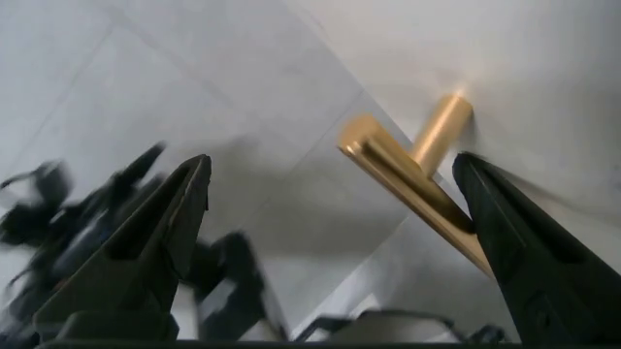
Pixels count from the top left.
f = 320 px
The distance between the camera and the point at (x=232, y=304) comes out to 69 centimetres.
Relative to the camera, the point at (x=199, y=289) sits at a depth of 72 centimetres.
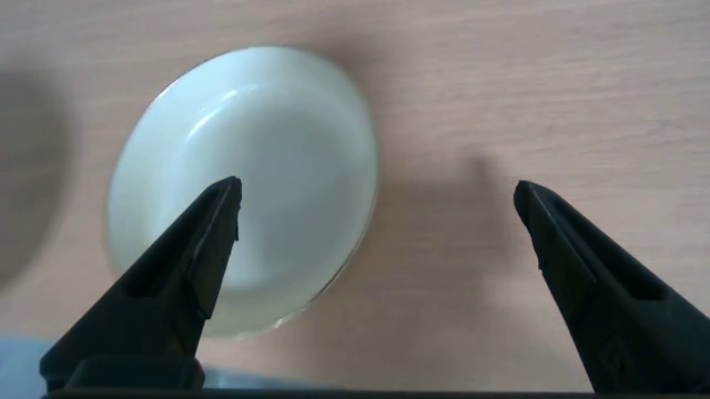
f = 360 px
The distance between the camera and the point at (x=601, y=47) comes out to 16 centimetres.
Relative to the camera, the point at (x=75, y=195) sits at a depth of 23 centimetres.
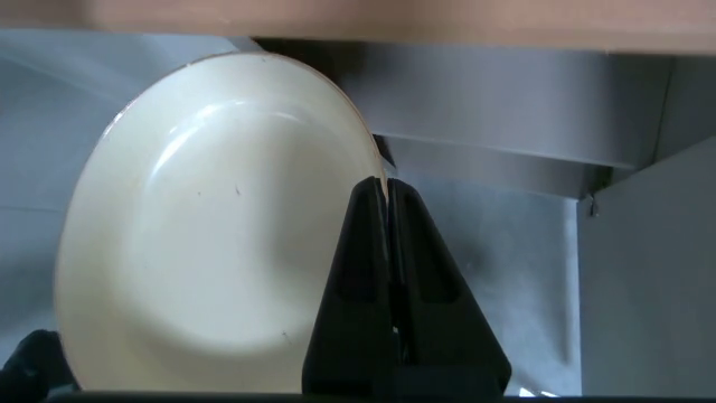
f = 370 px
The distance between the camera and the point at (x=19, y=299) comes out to 56 centimetres.
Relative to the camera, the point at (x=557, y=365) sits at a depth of 84 centimetres.
